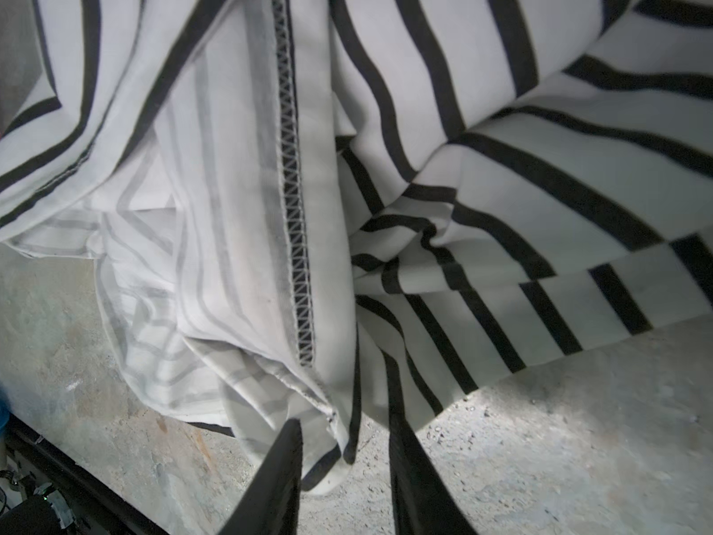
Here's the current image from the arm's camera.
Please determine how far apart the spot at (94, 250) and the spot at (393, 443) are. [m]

0.235 metres

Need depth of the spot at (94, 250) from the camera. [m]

0.203 metres

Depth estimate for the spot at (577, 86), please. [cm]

8.1 centimetres

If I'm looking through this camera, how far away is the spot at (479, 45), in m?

0.083 metres

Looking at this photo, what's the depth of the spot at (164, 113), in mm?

95 millimetres

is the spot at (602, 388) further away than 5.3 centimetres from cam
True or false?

true

